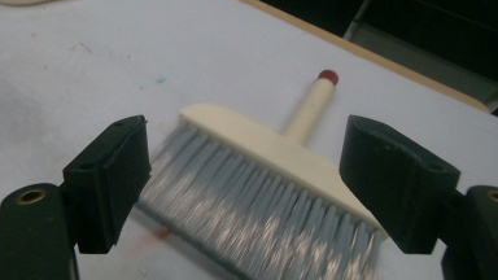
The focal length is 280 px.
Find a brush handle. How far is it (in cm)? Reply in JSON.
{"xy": [309, 110], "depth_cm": 25.2}
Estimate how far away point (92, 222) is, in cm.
6.8
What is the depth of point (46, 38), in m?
0.276
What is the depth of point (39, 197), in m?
0.064
